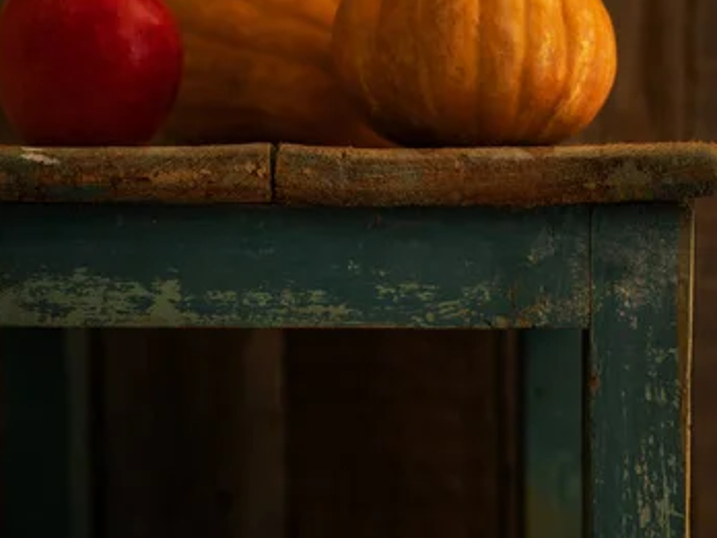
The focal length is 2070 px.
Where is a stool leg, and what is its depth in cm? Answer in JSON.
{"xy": [555, 526], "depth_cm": 106.3}
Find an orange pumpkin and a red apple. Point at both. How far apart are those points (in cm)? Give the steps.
Orange pumpkin: at (474, 31), depth: about 85.0 cm
Red apple: at (85, 58), depth: about 85.5 cm
Difference across the image: about 16.1 cm
Depth difference = 85.5 - 85.0 = 0.5 cm
Distance = sqrt(difference across the image^2 + depth difference^2) = sqrt(16.1^2 + 0.5^2) = 16.1 cm
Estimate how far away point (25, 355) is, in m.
1.070
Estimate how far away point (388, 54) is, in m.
0.862
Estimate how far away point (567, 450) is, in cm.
106.5
